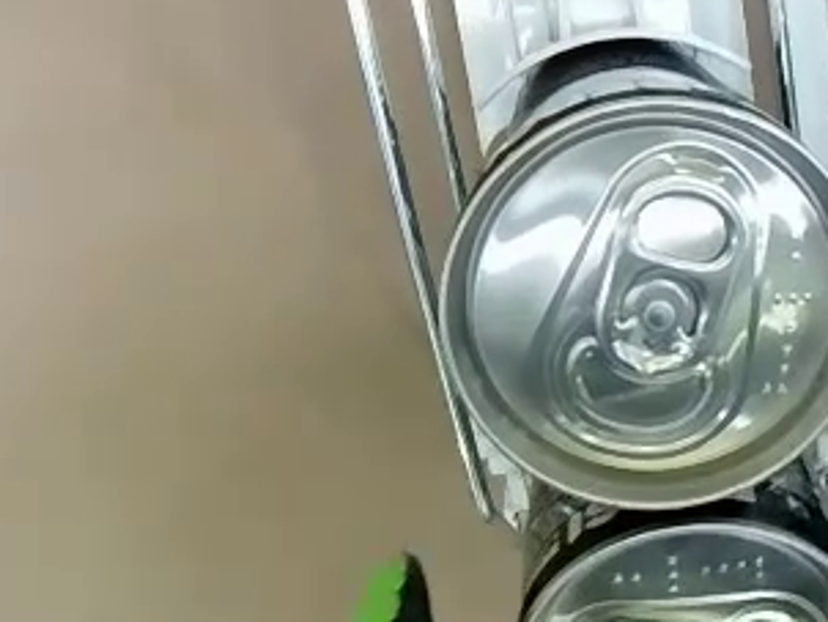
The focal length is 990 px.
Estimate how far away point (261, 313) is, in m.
0.251
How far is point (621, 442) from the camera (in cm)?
12.1
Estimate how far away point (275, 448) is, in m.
0.266
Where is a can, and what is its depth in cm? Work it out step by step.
Location: (659, 297)
Endpoints: (570, 495), (745, 105)
Size in pixels = sqrt((745 - 570)^2 + (495 - 105)^2) = 427 px
Physical size: about 5.2 cm
Depth = focal length * physical size / size in pixels = 990 * 5.2 / 427 = 12.1 cm
